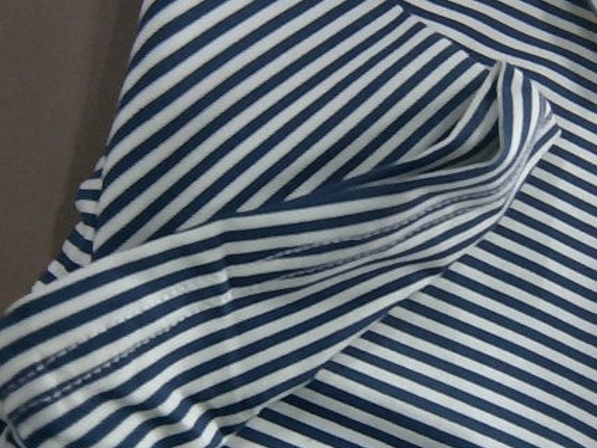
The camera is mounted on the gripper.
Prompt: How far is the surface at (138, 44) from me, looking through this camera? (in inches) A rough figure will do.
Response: 8 in

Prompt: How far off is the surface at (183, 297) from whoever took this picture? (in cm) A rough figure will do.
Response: 18 cm

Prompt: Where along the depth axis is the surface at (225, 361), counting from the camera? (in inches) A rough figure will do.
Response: 7 in

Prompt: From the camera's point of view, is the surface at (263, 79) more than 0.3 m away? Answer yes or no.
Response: no

